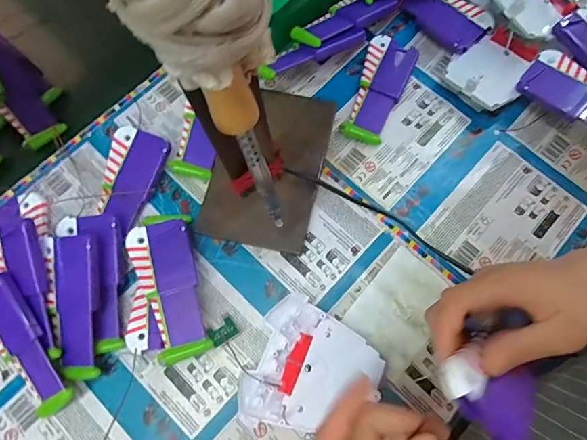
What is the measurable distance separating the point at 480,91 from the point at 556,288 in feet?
0.736

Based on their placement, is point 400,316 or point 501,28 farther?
point 501,28

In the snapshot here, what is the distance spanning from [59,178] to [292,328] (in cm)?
27.4

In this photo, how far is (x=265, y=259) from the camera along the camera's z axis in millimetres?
361

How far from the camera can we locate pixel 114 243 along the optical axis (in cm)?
35.3

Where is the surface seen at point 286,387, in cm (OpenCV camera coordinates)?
(-0.5, 13.4, 30.7)

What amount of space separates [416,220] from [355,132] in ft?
0.348

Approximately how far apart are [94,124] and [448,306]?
381mm

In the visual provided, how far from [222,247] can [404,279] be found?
0.568 ft

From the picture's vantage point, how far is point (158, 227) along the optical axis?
34.9 centimetres

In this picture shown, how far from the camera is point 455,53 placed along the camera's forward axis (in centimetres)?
38.2

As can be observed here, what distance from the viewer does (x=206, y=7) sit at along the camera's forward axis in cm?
12.9

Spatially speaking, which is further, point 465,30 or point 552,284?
point 465,30

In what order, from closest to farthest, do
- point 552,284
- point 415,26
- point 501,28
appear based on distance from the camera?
point 552,284 → point 501,28 → point 415,26

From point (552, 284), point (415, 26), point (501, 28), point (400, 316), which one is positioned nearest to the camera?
point (552, 284)

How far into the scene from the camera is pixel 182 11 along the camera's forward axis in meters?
0.128

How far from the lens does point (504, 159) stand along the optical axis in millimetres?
369

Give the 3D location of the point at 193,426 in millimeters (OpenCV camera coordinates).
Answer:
(-82, 172, 326)

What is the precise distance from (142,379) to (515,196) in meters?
0.381

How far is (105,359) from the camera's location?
1.138 feet

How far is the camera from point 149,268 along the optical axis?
34.2 cm

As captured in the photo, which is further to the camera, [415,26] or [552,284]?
[415,26]

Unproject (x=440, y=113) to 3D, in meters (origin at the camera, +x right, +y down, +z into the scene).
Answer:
(0.152, -0.110, 0.383)
